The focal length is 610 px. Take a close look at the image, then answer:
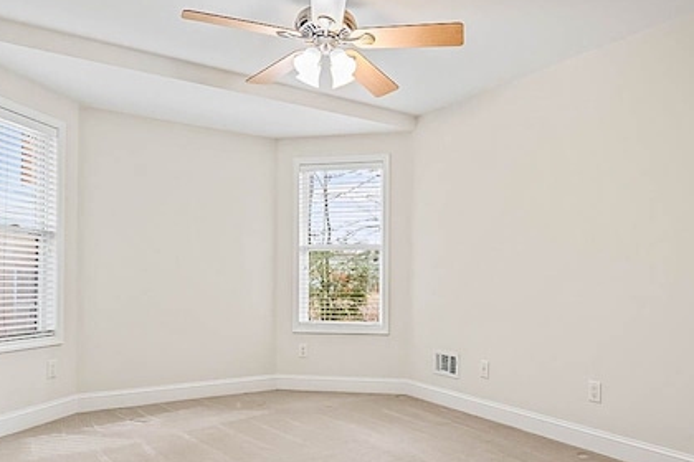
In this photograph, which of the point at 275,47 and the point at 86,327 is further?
the point at 86,327

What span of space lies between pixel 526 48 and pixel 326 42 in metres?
1.44

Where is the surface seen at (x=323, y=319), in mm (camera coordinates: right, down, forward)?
(-225, 843, 5723)

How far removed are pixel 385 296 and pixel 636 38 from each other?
116 inches

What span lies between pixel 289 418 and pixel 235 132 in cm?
263

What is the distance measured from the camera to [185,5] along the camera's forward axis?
344 centimetres

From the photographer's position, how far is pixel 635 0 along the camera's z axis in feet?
10.5

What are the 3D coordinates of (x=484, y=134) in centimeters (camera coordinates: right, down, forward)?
(107, -74, 473)

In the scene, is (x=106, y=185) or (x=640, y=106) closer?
(x=640, y=106)

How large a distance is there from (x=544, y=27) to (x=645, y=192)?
44.2 inches

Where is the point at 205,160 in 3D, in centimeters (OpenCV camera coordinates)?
(-124, -61, 548)

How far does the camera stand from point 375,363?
553 cm

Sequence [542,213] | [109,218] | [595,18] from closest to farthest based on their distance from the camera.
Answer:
[595,18] → [542,213] → [109,218]

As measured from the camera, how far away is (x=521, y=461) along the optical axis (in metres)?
3.46

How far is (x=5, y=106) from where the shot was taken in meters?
4.16

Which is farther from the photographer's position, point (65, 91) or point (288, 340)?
point (288, 340)

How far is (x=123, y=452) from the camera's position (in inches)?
143

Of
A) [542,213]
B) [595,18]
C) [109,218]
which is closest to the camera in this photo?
[595,18]

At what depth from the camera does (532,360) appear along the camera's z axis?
165 inches

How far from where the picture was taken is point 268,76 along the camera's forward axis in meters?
3.62

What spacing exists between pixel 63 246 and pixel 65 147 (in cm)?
75

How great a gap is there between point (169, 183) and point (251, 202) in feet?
2.55

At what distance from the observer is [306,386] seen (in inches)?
221
